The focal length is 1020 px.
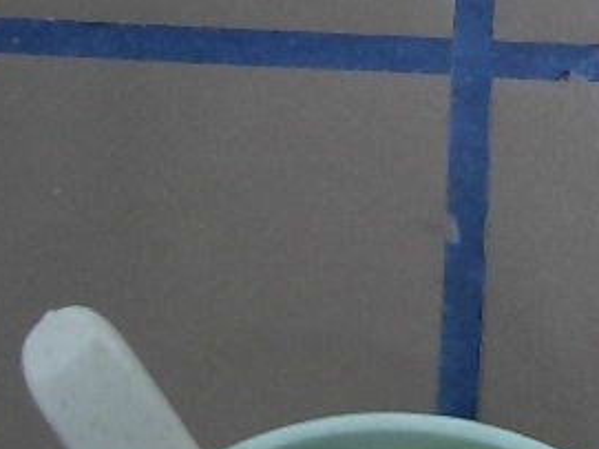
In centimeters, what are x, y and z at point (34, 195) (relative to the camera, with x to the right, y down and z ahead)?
(-6.3, -0.7, 24.8)

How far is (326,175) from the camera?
24.4 centimetres

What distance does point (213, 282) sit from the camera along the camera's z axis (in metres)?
0.24

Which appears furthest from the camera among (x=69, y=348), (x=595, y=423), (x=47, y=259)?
(x=47, y=259)

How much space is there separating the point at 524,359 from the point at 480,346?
0.034 ft

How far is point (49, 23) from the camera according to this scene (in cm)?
26.1

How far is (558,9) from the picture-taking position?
251 millimetres

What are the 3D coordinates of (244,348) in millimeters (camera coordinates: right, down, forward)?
(-13, 28, 234)

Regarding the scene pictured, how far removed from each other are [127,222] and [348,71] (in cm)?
6.4

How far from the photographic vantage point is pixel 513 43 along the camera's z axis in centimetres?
24.9

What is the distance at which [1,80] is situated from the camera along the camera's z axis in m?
0.26

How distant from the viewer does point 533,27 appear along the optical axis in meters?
0.25

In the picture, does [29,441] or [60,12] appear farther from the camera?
[60,12]

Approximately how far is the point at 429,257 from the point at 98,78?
93 millimetres

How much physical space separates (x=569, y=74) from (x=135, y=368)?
135mm

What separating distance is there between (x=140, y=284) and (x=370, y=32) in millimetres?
83

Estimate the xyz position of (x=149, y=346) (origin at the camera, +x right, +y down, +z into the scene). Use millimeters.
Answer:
(-34, 28, 236)

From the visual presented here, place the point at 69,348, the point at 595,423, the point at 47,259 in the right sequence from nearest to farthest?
1. the point at 69,348
2. the point at 595,423
3. the point at 47,259

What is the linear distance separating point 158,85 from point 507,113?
0.09 meters

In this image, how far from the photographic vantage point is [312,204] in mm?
242

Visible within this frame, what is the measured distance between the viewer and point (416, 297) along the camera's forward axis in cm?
23.4

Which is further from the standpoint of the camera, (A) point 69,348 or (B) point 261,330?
(B) point 261,330
